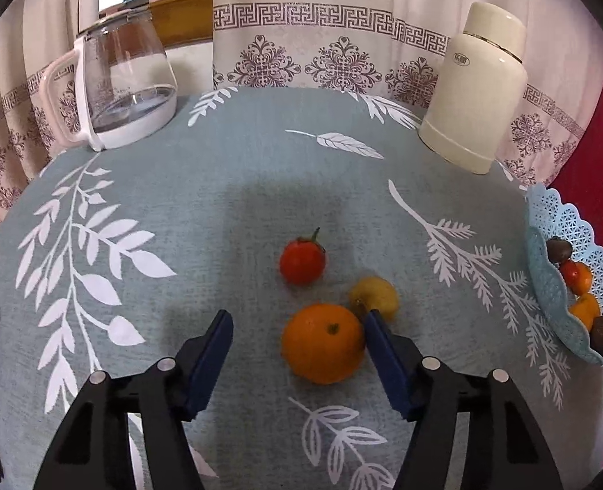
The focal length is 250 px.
### How far apart, point to point, are the spot at (126,319) and the spot at (369,308)? [m]
0.143 meters.

### The spot at (363,393) — depth? [m]
0.113 meters.

### What distance is the spot at (465,333) from the camera at? [m]
0.135 meters.

### The spot at (316,222) vs the spot at (126,319): how much deeper into the scene is the first? [m]
0.061 meters.

